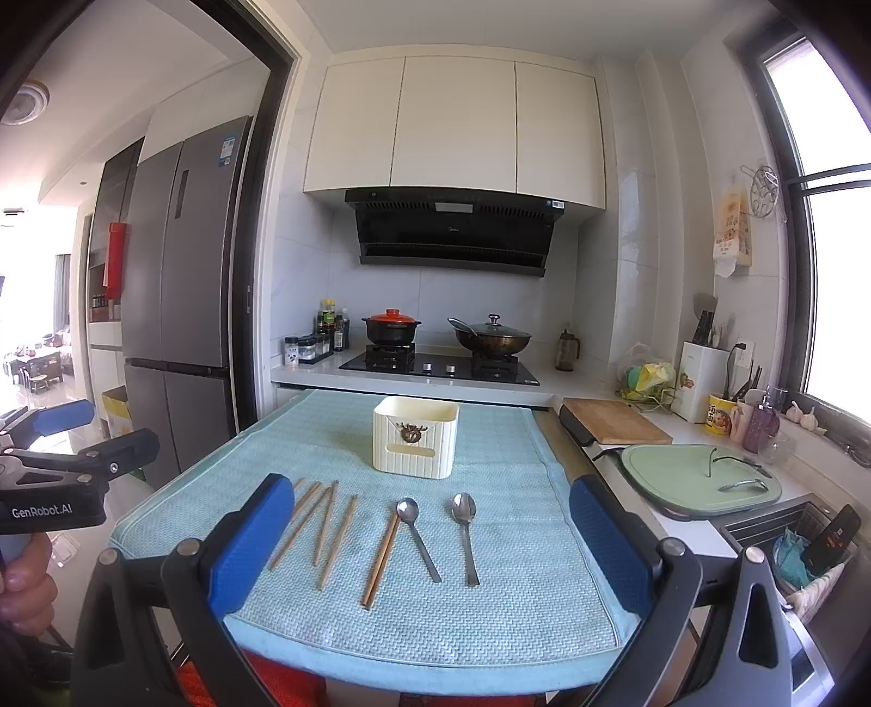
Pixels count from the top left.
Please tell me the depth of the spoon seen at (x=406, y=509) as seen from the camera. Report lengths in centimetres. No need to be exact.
51 centimetres
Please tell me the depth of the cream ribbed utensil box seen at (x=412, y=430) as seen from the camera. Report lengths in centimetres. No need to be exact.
62 centimetres
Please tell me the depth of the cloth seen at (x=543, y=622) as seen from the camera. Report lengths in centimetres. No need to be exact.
30 centimetres
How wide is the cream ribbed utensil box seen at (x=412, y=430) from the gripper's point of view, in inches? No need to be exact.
6 inches
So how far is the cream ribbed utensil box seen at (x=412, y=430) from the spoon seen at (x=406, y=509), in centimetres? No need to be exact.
16 centimetres
